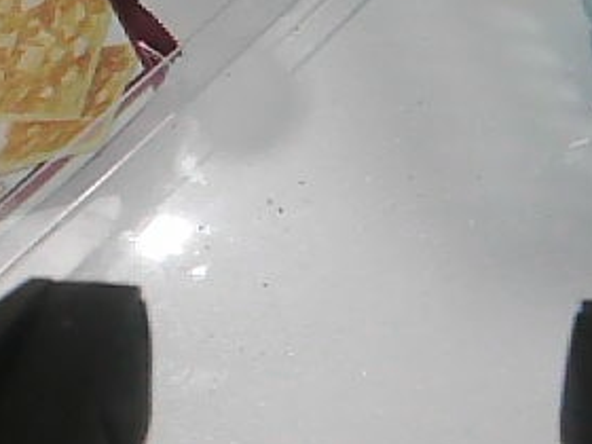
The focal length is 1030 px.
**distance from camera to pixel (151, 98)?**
41.8 cm

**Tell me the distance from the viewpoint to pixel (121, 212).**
39.9 cm

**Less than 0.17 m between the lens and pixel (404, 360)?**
No

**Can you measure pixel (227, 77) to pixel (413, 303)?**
12.7 cm

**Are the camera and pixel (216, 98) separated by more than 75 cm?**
No

